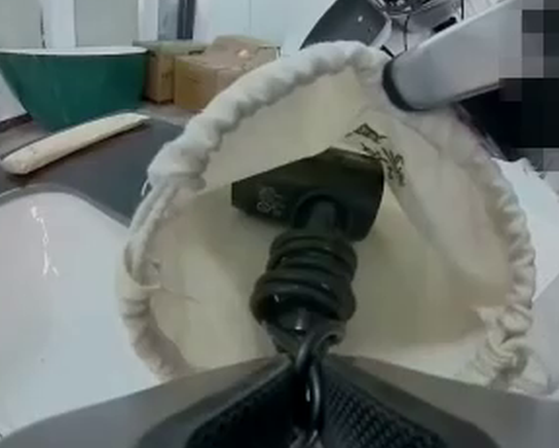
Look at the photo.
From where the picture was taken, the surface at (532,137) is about 4.8 in away.
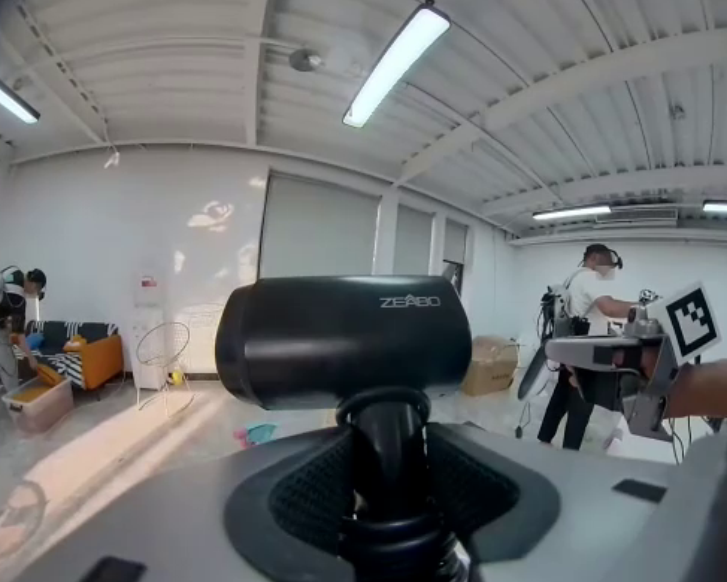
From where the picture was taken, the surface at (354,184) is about 116.1 in away.
